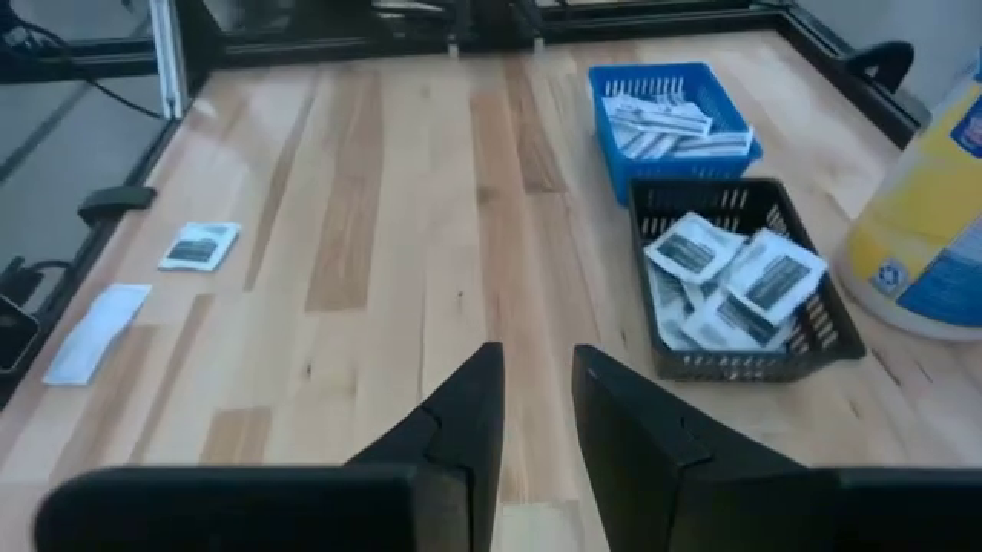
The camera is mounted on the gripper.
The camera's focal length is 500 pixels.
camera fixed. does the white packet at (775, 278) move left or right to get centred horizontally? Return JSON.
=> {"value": "left"}
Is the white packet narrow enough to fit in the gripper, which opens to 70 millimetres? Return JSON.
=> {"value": true}
